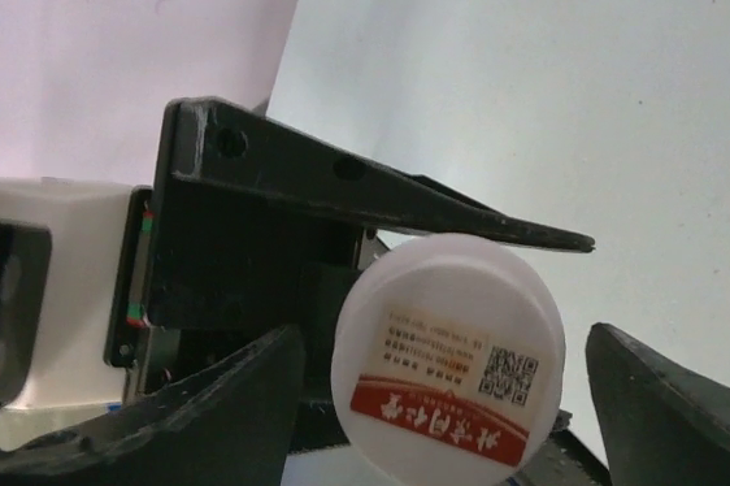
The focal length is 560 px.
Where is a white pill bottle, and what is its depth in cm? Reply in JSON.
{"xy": [448, 356], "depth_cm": 11.8}
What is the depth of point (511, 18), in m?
0.43
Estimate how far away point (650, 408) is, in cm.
10.1
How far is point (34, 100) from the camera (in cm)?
57.0
